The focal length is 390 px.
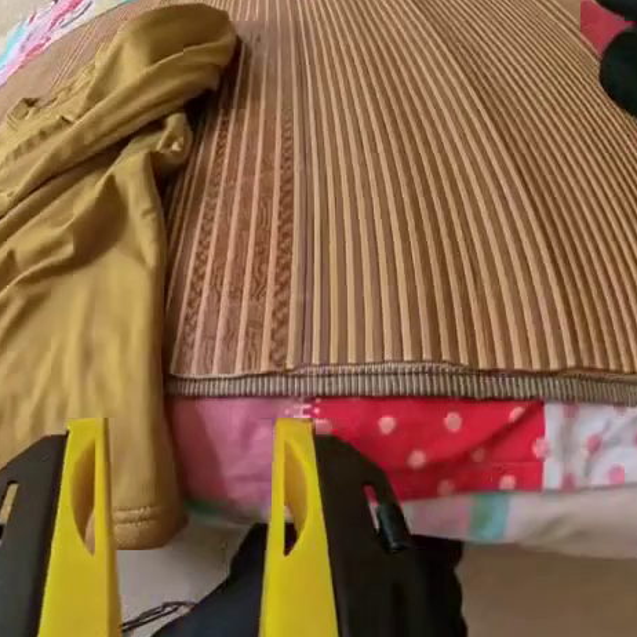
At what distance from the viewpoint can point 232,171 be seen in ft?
1.09

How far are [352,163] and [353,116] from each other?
0.201ft

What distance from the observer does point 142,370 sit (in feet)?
0.75

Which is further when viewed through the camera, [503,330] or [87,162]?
[87,162]

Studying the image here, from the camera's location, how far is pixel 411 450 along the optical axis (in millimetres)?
207

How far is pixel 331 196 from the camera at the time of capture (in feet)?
0.95

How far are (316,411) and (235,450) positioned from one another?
55 millimetres

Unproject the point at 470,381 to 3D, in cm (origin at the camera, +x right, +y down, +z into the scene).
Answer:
(8.4, 2.9, 21.0)

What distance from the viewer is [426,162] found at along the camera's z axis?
29.1cm

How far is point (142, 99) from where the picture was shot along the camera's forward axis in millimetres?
347

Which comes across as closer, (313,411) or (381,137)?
(313,411)

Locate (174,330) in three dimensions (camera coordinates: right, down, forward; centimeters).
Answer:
(-10.1, 0.6, 26.5)

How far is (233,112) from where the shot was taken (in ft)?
1.24

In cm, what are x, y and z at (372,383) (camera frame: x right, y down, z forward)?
(3.1, 3.5, 21.8)

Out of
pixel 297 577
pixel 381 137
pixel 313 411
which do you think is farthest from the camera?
pixel 381 137

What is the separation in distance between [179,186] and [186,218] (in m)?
0.05

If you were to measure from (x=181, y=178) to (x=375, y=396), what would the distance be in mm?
268

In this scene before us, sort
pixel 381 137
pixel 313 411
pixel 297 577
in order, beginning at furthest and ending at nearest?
pixel 381 137
pixel 313 411
pixel 297 577

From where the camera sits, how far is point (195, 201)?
1.066ft

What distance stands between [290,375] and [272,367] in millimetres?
13

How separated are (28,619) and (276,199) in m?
0.30

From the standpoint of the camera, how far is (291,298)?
256 mm

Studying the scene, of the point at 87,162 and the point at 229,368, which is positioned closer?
the point at 229,368
